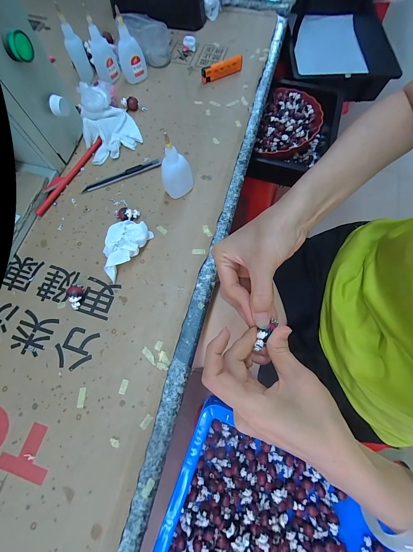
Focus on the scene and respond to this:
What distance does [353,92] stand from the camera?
693mm

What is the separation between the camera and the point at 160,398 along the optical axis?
11.12 inches

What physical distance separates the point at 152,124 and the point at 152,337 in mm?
370

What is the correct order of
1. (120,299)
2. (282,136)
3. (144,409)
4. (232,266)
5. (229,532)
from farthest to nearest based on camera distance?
1. (282,136)
2. (229,532)
3. (120,299)
4. (144,409)
5. (232,266)

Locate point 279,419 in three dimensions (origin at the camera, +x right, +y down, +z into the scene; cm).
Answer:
(5.0, 9.9, 16.9)

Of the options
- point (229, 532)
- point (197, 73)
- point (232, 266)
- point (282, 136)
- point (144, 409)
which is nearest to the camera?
point (232, 266)

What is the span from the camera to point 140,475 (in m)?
0.265

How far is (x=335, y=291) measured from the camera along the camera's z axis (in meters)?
0.362

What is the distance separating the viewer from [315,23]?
0.830 m

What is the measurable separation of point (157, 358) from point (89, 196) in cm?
27.1

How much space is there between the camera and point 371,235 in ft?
1.218

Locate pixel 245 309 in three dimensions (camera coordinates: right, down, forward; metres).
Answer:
(0.036, 0.031, 0.226)

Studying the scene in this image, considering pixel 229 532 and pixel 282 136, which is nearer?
pixel 229 532

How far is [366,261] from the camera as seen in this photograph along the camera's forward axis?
0.354 meters

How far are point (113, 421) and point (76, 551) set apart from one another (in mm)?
113

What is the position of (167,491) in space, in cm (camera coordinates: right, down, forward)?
(-12.0, 65.5, 74.5)

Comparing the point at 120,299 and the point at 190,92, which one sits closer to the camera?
the point at 120,299

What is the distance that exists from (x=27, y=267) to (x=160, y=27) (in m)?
0.522

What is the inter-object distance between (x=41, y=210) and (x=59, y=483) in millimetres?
350

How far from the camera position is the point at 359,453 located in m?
0.180

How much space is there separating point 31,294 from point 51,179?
0.624 feet

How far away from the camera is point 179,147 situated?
1.297ft
